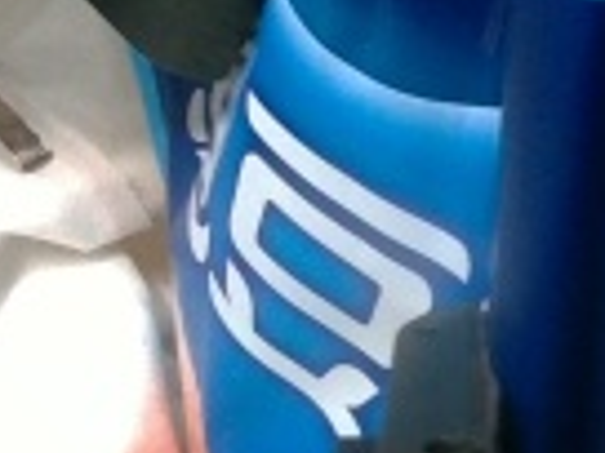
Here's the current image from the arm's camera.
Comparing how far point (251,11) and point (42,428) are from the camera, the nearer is point (251,11).
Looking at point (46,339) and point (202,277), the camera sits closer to point (202,277).
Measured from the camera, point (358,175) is 11.8 centimetres away.
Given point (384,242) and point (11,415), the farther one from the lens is point (11,415).
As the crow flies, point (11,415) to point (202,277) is 9.9 centimetres.
